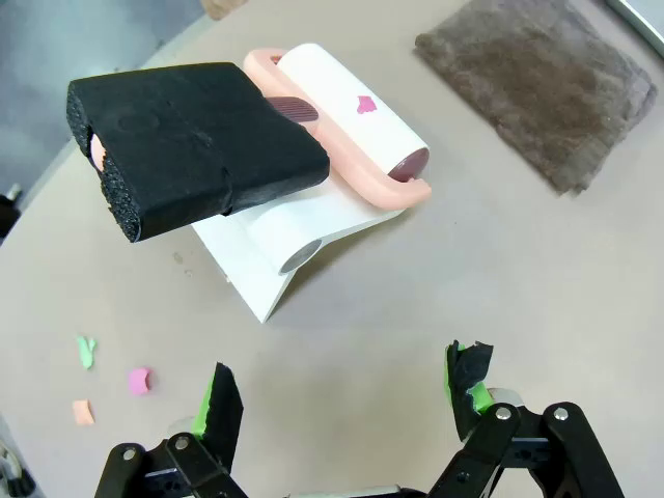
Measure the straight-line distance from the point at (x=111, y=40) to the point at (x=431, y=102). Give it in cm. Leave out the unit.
132

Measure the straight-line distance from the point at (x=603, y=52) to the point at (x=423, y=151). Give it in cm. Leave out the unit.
22

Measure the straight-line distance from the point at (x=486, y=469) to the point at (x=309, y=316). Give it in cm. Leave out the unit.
18

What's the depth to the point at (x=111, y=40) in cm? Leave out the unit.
97

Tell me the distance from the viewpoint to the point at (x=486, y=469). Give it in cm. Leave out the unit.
7

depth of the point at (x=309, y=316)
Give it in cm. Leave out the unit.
24

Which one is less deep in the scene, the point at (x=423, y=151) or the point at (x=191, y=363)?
point at (x=423, y=151)

